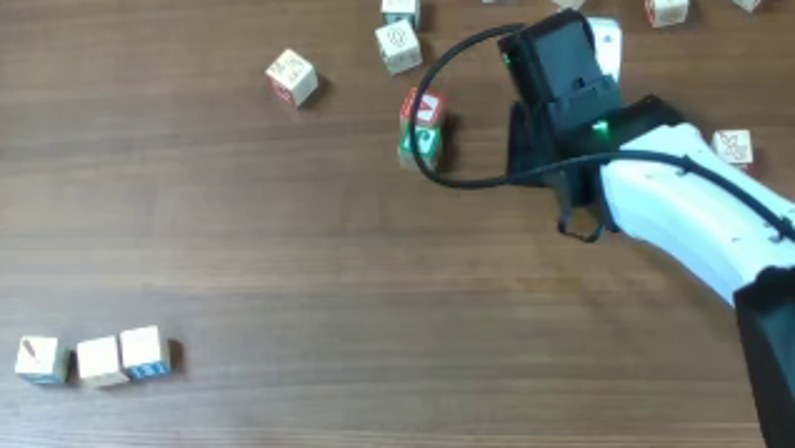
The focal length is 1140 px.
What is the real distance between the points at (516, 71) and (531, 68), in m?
0.014
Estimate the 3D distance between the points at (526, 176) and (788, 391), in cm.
40.2
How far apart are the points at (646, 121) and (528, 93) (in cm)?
11.0
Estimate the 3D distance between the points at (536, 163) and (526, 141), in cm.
1.9
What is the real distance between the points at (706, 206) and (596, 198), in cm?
11.8
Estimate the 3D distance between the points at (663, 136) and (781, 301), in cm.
18.8
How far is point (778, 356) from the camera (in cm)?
53.7
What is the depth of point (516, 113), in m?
0.883
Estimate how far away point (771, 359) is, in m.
0.545
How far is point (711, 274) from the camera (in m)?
0.634
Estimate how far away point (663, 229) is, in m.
0.668
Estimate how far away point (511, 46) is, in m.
0.774
